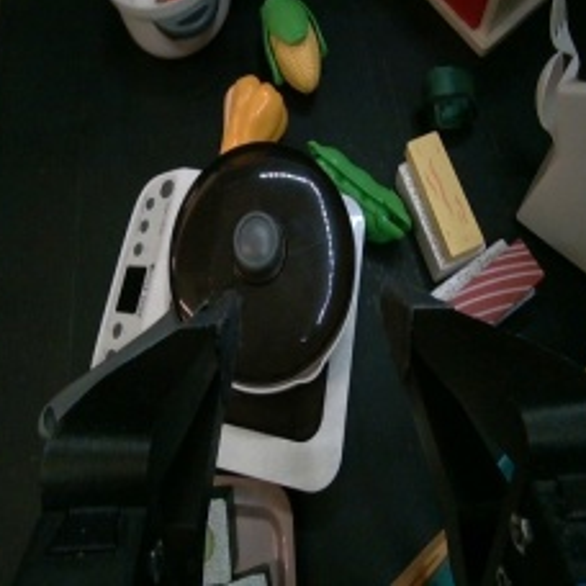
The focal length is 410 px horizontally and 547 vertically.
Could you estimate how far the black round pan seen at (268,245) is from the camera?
0.217 meters

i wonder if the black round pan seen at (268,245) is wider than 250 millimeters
no

